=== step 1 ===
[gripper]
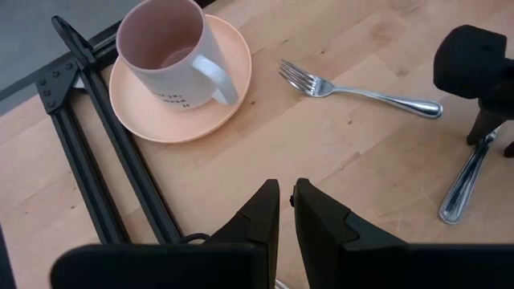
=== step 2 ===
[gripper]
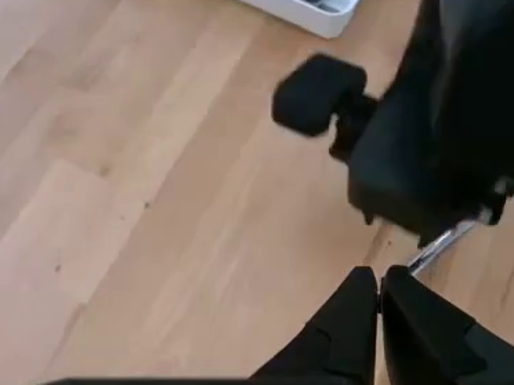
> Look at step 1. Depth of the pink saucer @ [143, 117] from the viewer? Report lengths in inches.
The camera is 12.8 in from the pink saucer @ [143, 117].
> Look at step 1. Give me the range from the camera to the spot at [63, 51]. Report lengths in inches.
Maybe 60.4 in.
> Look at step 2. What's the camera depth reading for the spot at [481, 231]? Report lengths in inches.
About 14.1 in.
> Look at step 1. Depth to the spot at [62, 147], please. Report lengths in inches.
Estimated at 13.3 in.
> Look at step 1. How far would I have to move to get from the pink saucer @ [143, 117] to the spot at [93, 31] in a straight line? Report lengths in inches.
Somewhere around 63.9 in.
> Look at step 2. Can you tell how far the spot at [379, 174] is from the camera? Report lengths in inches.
Around 7.3 in.
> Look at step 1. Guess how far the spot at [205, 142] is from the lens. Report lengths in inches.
12.4 in or so.
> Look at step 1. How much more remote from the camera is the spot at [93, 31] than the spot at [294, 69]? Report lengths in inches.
48.0 in farther.
